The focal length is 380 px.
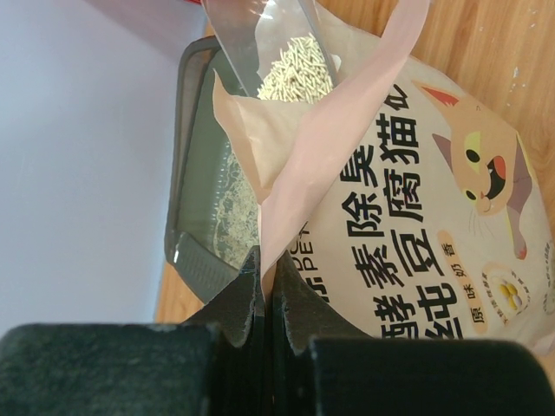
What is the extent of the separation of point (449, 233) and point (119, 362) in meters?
0.208

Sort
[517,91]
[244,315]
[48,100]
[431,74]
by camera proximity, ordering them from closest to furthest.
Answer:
[244,315], [431,74], [517,91], [48,100]

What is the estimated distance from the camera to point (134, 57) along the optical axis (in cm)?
61.1

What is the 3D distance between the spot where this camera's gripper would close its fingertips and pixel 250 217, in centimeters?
39.6

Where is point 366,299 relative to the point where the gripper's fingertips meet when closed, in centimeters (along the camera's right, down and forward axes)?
(4.4, 2.3, 2.2)

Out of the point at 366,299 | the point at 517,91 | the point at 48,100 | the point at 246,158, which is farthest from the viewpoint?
the point at 48,100

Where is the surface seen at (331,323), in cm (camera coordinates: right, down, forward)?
(1.2, 2.6, 8.2)

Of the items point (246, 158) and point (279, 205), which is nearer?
point (279, 205)

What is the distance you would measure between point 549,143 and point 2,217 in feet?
2.206

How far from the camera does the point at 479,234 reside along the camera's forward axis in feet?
0.723

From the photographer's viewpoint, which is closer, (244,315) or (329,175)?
(244,315)

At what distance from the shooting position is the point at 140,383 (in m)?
0.031

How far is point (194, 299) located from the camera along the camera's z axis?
0.644 m

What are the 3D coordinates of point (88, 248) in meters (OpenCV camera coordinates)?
(-0.328, 0.070, 0.644)

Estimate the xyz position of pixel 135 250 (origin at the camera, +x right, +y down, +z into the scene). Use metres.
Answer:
(-0.269, 0.080, 0.706)

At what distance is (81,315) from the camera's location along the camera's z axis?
66.6 centimetres

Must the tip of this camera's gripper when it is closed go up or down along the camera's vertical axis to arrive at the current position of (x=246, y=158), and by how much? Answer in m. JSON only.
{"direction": "up", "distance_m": 0.038}

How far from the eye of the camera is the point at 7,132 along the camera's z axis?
0.519 meters

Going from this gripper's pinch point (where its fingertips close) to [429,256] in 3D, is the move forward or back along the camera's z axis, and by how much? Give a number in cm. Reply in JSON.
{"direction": "forward", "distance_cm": 4.7}

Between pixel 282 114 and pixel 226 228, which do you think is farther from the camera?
pixel 226 228

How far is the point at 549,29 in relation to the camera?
1.008ft

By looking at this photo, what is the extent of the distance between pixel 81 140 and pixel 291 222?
22.79 inches

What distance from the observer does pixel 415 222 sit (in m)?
0.199

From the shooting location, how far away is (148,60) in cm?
62.6

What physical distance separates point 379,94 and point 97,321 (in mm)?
724

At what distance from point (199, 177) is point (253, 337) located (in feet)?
1.690

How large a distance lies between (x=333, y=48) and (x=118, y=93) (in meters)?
0.508
